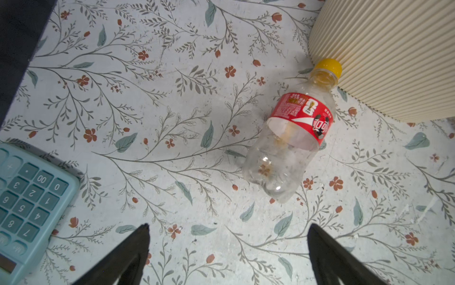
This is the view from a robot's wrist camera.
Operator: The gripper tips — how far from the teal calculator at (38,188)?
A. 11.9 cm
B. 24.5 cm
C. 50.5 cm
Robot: B.
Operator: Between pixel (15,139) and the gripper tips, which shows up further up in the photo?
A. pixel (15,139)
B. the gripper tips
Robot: A.
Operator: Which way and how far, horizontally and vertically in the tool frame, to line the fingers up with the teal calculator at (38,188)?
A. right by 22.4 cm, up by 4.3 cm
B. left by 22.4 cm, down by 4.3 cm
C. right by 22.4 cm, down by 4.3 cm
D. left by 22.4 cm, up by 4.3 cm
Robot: B.
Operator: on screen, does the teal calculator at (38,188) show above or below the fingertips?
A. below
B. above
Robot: B.
